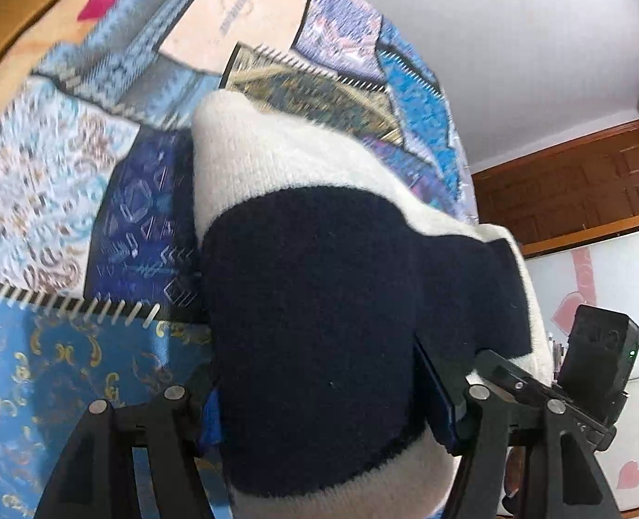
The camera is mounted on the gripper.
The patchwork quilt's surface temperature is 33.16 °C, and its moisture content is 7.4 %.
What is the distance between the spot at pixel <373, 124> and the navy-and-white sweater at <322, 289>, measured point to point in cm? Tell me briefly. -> Around 31.9 cm, point to point.
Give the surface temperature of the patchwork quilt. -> 33.16 °C
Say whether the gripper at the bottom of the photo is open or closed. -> The gripper is open, with its jaws spread apart around the knitted item.
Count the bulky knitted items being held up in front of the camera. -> One
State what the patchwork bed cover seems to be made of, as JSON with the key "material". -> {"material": "fabric"}
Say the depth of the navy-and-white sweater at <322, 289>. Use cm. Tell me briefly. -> Looks like 8.9 cm.
